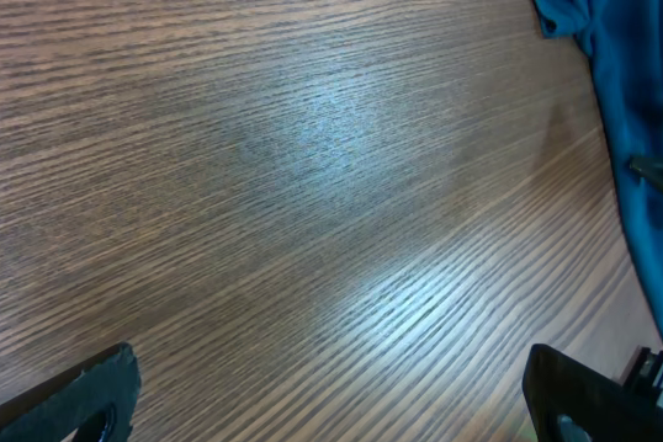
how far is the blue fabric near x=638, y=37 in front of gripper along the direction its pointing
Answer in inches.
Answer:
11.4 inches
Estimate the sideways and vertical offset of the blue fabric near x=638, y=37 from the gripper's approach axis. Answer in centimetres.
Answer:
right 25.0 centimetres, up 6.6 centimetres
